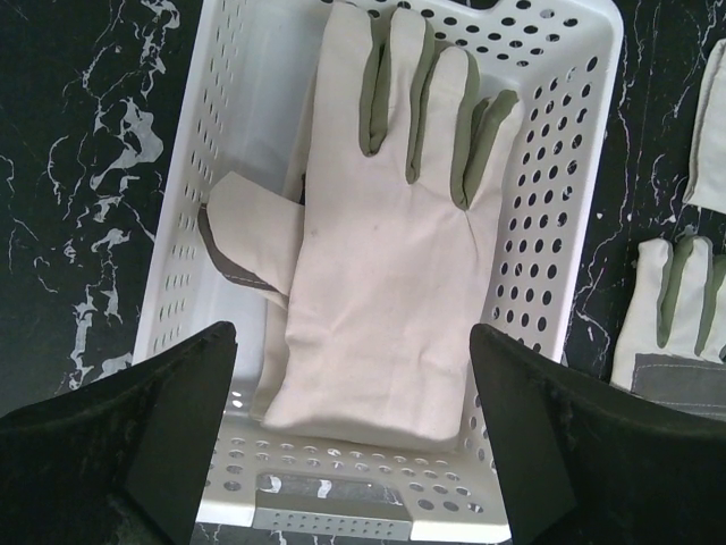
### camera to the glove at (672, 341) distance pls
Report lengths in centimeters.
It's roughly 33.6 cm from the lens.

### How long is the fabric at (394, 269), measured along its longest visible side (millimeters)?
It measures roughly 254 mm.

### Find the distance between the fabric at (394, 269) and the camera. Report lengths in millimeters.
Approximately 282 mm.

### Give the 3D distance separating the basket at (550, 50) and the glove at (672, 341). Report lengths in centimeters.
Estimated: 23.4 cm.

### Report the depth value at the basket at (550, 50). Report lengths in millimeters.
Roughly 268 mm from the viewpoint.

